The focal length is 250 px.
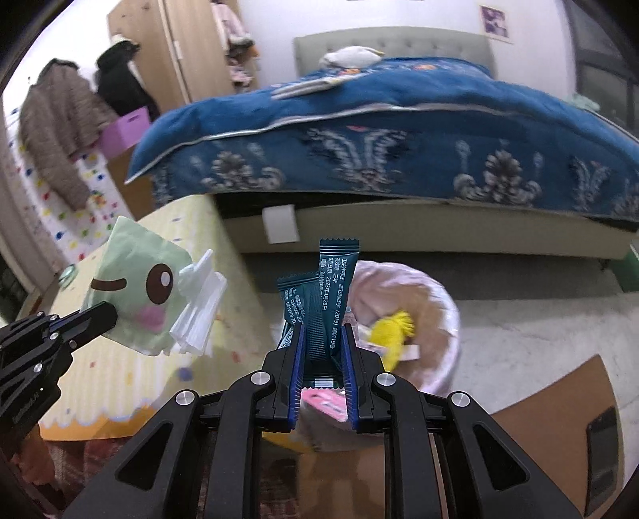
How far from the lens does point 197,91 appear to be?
116.5 cm

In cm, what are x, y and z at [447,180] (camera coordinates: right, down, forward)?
(25.1, -18.4, 42.7)

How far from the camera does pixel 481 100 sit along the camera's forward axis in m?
0.286

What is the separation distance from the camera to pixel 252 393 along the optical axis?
0.230 ft

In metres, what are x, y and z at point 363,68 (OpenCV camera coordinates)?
(0.307, -1.533, 1.365)

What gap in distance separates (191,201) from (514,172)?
692mm

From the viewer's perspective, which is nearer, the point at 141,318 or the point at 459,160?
the point at 141,318

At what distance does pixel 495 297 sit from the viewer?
0.613 meters

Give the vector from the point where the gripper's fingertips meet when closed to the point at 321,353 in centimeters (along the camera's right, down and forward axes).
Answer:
(-0.2, 0.6, -0.6)

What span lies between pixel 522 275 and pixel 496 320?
0.764 ft

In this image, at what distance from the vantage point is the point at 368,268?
0.430 meters

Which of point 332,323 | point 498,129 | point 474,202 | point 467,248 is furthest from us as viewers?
point 467,248

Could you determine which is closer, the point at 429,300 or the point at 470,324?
the point at 429,300

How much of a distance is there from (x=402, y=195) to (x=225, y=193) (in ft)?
1.424

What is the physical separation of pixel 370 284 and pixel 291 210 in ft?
0.901

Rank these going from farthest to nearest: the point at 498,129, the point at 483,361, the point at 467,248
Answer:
1. the point at 467,248
2. the point at 483,361
3. the point at 498,129

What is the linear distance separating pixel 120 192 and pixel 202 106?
1.425m

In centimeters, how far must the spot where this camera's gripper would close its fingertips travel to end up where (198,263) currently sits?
11.4

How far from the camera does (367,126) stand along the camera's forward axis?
387mm

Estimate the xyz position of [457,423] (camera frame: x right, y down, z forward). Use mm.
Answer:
(40, 45, 54)

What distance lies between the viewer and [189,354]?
0.201 m

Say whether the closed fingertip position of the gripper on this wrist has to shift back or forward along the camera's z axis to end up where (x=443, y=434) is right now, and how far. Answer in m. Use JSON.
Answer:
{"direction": "back", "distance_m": 0.068}

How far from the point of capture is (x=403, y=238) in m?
0.603

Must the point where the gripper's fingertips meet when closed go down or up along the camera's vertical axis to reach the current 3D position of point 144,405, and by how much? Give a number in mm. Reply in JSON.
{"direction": "down", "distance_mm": 79}

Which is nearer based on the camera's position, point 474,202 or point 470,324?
point 474,202

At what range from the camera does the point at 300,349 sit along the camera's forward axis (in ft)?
0.325

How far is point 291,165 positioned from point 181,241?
0.270 metres
